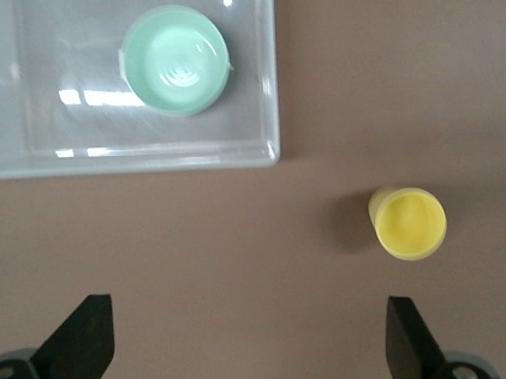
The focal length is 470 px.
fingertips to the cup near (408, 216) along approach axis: 15 in
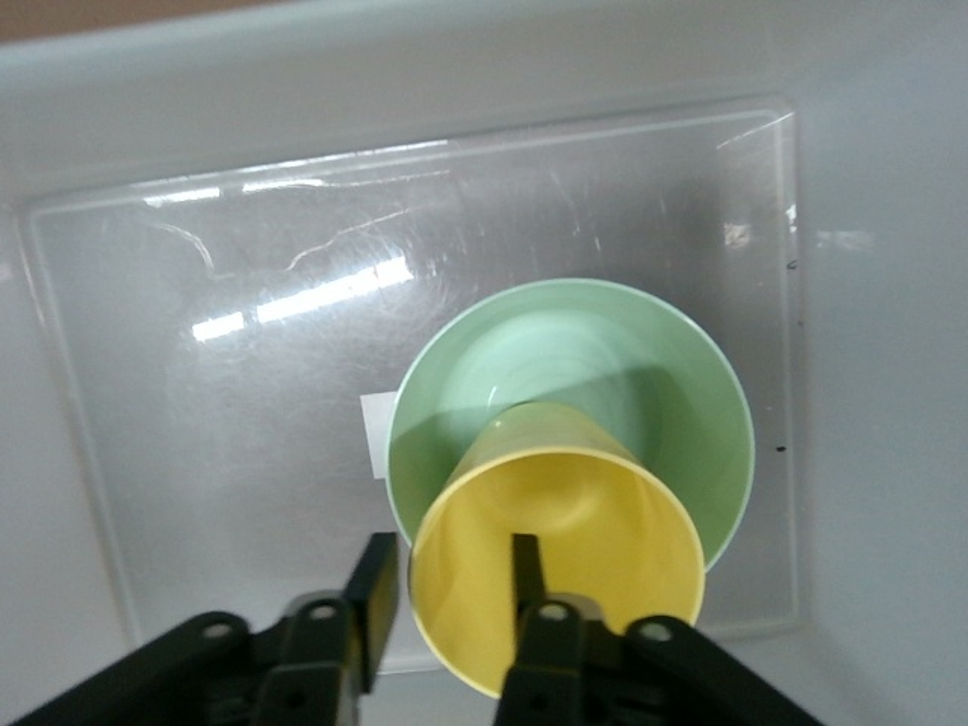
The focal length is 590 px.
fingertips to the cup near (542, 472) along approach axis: 3 in
